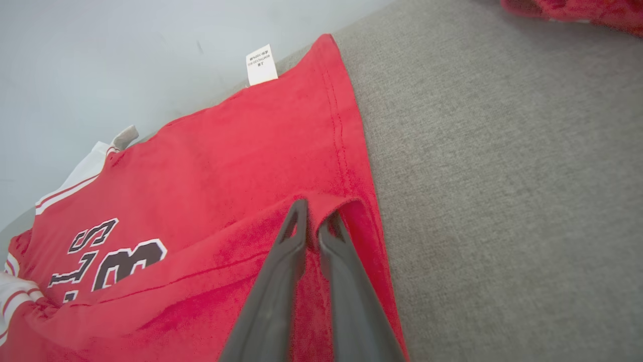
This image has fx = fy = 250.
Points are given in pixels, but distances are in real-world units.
Straight-line distance, the point at (116, 202) to the point at (172, 260): 13.6 centimetres.
Straight-line distance, the point at (407, 78) to the point at (369, 144): 5.3 centimetres.
Straight-line distance, the point at (539, 314) to the point at (457, 232): 4.0 centimetres.
